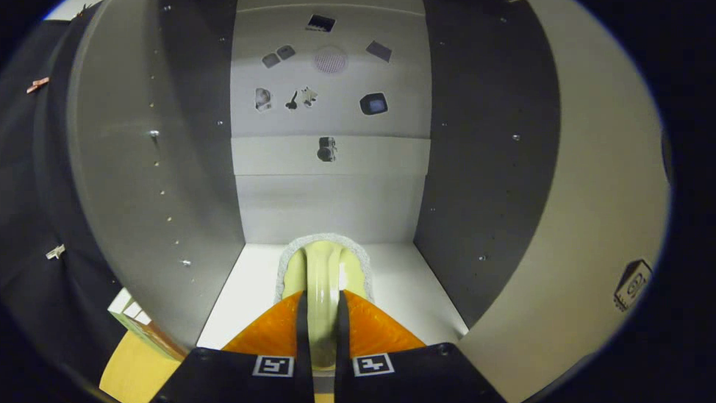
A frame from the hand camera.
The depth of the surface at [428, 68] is 13 in.
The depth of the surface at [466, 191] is 12 in.
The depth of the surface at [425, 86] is 14 in.
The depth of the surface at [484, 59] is 8 in.
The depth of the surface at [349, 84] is 13 in.
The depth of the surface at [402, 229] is 18 in.
